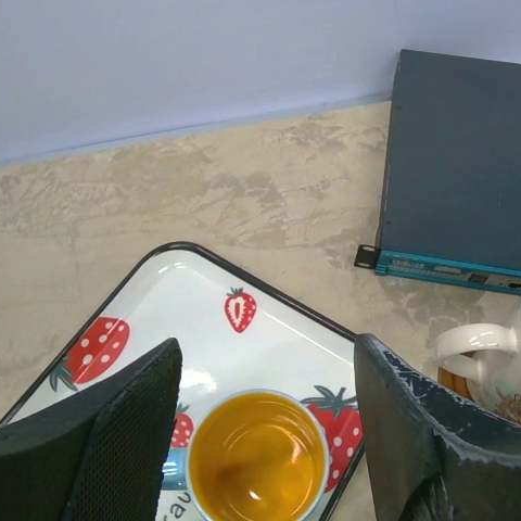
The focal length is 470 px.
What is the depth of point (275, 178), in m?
0.523
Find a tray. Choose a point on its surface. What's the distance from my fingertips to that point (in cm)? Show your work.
Where the fingertips would meet: pixel (271, 344), depth ≈ 14.8 cm
Tray: pixel (258, 342), depth ≈ 43.0 cm
Forward = object depth - fingertip depth = 43.0 - 14.8 = 28.2 cm
Right of the fingertips ≈ -2.6 cm
Down from the fingertips ≈ 4.6 cm
Distance = √(forward² + right² + down²) = √(28.2² + (-2.6)² + 4.6²) = 28.7 cm
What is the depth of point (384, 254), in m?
0.430
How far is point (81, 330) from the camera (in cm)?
42.2
